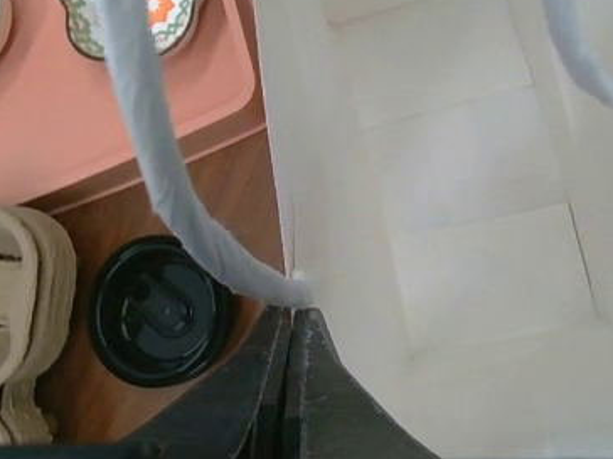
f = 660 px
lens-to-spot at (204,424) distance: 8 cm
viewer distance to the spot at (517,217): 36 cm
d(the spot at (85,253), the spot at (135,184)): 6 cm
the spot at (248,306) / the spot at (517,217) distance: 17 cm
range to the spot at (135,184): 44 cm
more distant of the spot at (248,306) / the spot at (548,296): the spot at (248,306)
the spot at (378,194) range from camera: 38 cm
